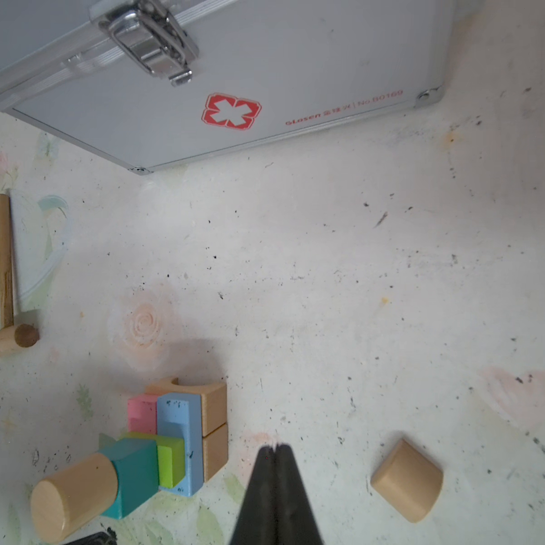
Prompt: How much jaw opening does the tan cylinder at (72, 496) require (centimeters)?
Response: 2.9 cm

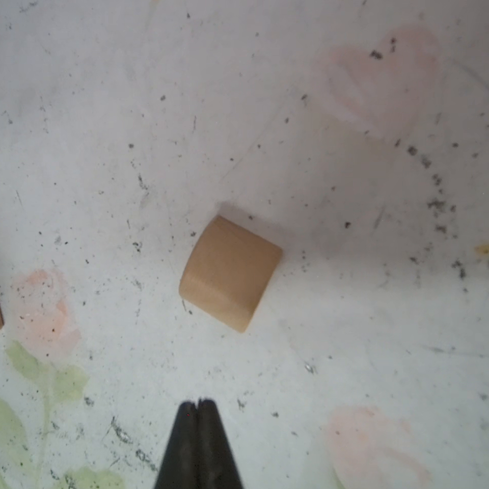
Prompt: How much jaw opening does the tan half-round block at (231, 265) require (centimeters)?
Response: 2.9 cm

